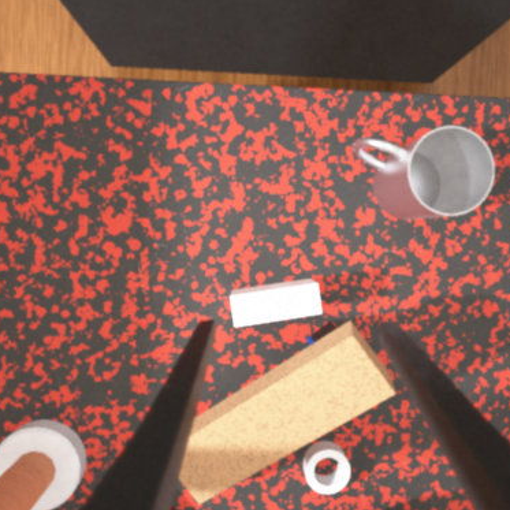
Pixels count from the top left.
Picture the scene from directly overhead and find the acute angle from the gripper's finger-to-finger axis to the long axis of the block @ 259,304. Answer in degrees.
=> 9 deg
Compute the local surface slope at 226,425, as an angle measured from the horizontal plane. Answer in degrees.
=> 15 deg
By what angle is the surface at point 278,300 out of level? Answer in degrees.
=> 0 deg
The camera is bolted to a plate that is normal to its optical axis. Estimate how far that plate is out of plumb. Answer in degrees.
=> 87 deg
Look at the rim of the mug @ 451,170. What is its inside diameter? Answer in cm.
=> 7 cm
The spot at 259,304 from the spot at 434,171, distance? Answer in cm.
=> 24 cm
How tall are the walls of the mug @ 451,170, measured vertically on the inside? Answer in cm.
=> 9 cm
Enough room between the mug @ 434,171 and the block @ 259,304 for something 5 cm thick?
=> yes
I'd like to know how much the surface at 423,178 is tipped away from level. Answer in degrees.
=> 0 deg
